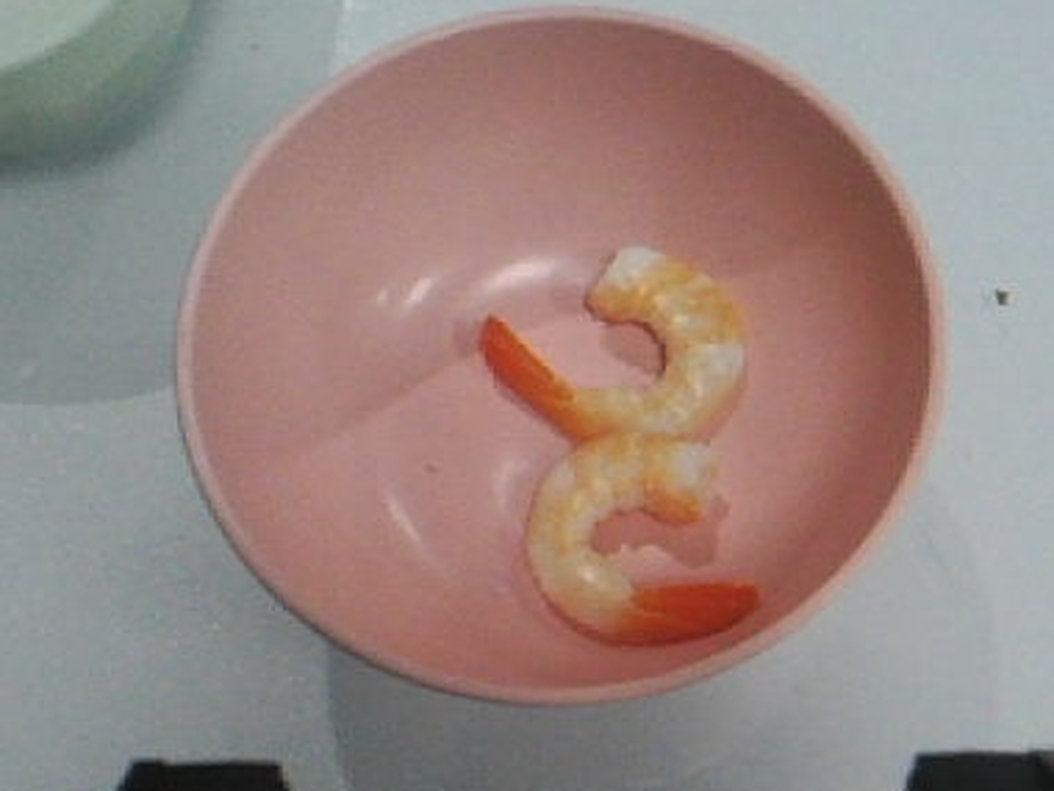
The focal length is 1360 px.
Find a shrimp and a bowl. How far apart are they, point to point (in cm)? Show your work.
Shrimp: pixel (617, 473), depth ≈ 27.5 cm
Bowl: pixel (461, 176), depth ≈ 28.1 cm
Difference in the image plane ≈ 6.9 cm
Depth difference = 28.1 - 27.5 = 0.6 cm
Total distance = √(difference in the image plane² + depth difference²) = √(6.9² + 0.6²) = 6.9 cm
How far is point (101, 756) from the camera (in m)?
0.278
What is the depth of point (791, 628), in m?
0.218
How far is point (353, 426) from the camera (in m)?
0.281
